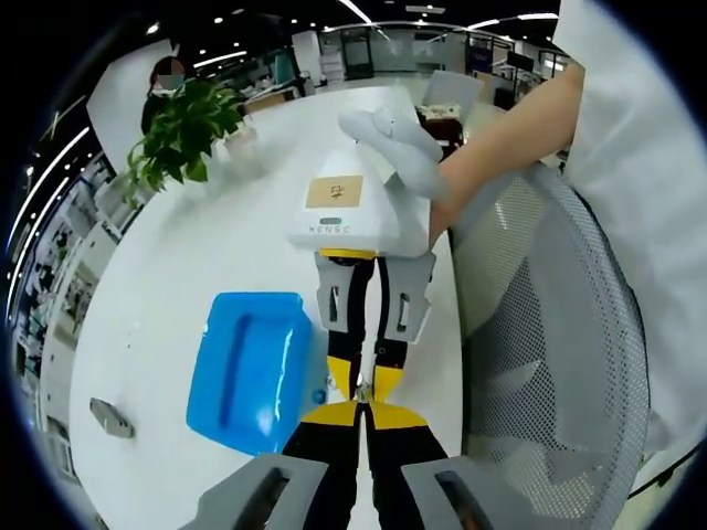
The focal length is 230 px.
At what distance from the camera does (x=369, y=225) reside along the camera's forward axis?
0.09 metres

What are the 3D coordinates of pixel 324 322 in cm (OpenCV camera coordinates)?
(-3.3, 2.7, 17.6)

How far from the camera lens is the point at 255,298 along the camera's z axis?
0.790 ft

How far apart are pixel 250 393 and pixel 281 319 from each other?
9.9 centimetres

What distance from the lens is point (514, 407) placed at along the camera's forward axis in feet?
0.56

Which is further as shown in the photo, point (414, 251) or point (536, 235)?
point (536, 235)

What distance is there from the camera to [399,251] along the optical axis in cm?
11.8

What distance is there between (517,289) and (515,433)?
0.15m

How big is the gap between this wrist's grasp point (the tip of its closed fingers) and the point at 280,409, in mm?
111

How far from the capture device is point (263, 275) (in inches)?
12.49

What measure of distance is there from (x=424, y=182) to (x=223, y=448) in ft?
1.06

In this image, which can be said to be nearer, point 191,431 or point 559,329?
point 559,329

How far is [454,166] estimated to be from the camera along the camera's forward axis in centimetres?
16.8

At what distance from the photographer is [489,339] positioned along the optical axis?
238mm

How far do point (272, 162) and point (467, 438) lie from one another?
0.70 metres

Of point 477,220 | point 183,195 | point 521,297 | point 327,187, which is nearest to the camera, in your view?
point 327,187

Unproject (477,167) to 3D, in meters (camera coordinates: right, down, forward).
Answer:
(0.096, -0.105, 0.168)

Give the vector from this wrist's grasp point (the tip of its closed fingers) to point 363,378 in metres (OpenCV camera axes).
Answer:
(-0.007, 0.036, 0.115)

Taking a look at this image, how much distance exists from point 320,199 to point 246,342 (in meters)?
0.24

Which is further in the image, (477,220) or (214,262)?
(214,262)

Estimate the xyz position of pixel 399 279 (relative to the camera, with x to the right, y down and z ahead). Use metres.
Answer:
(0.021, -0.005, 0.154)

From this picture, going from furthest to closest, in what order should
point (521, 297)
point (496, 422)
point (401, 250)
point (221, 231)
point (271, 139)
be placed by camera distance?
point (271, 139) → point (221, 231) → point (521, 297) → point (496, 422) → point (401, 250)

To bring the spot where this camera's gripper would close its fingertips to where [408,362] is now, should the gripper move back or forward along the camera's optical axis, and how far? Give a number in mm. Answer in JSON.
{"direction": "forward", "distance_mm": 119}

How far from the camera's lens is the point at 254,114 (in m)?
1.05

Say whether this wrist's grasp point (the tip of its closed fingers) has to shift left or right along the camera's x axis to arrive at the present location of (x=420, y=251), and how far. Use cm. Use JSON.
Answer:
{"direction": "right", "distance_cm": 2.5}

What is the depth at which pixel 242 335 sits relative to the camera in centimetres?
26.5

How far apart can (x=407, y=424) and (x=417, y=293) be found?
90mm
